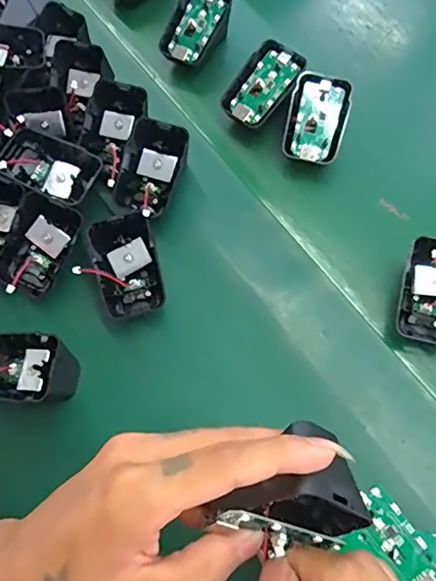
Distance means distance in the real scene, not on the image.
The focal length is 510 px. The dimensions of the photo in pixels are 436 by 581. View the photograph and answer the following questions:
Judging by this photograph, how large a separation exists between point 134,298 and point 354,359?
15.9 cm

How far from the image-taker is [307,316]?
0.354 meters

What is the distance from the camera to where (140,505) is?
0.189 metres

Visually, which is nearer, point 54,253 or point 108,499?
point 108,499

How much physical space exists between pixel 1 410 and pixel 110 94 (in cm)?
24.5

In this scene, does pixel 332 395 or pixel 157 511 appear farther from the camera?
pixel 332 395

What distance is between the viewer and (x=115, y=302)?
0.358m

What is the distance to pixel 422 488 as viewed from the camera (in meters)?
0.312

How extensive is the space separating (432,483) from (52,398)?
25.0 cm

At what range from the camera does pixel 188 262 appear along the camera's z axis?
361 millimetres

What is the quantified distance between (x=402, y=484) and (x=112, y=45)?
40.7 centimetres

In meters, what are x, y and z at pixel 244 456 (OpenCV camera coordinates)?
(0.010, 0.064, 0.194)

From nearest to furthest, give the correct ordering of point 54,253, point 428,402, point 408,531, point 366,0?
point 408,531 < point 428,402 < point 54,253 < point 366,0

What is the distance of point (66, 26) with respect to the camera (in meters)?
0.421

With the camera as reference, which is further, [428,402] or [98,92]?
[98,92]

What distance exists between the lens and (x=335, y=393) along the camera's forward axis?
13.12 inches

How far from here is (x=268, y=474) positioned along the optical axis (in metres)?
0.196

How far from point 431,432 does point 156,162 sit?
0.269 meters

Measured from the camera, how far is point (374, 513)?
304mm

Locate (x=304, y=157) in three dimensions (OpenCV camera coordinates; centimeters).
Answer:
(6.8, -10.4, 39.6)

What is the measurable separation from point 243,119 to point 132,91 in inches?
3.50

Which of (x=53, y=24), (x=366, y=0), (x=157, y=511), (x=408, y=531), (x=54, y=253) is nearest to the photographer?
(x=157, y=511)

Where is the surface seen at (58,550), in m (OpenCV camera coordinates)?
(-0.061, 0.100, 0.196)
